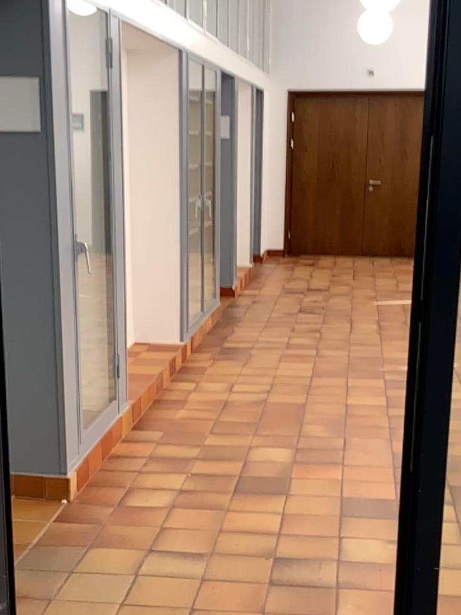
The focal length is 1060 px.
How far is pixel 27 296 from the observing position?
4641 mm

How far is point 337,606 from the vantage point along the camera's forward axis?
3544 mm

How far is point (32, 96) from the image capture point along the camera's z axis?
4.59 m

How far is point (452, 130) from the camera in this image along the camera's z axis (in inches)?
79.3

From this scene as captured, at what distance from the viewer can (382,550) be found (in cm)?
400

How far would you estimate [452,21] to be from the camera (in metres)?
2.04

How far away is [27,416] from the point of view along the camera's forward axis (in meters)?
4.69

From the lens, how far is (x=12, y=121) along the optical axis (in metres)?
4.50
